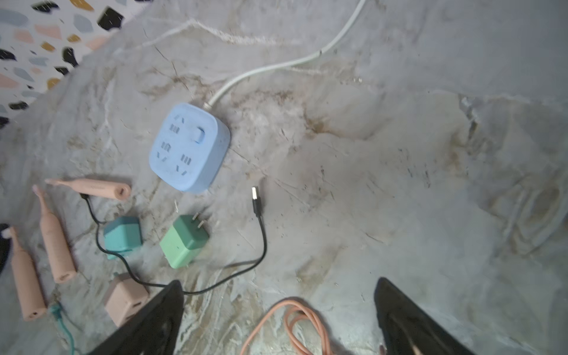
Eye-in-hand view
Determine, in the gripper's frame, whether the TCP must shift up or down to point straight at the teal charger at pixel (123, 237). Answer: Down.
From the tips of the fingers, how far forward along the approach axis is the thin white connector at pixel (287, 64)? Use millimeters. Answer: About 219 mm.
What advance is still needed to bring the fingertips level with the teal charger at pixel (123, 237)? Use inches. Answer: About 5.6 in.
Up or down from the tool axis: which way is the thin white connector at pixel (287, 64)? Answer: Up.
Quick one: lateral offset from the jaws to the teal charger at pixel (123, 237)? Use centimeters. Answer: Left: 21.4 cm.
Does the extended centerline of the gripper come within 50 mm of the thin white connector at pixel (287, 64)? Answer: No.
